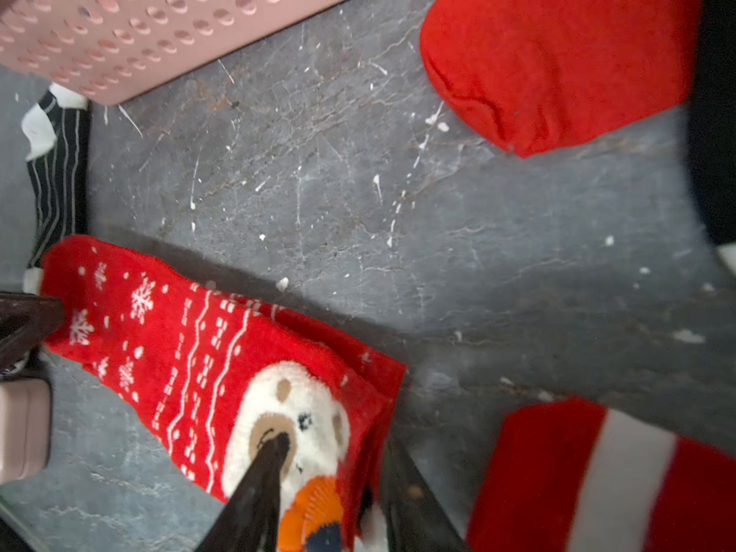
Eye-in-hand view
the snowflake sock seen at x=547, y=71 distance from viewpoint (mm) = 100
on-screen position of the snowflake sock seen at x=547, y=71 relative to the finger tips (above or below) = above
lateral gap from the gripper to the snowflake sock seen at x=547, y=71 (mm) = 68 right
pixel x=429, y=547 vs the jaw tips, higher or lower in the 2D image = lower
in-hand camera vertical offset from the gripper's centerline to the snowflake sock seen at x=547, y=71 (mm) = 99 up
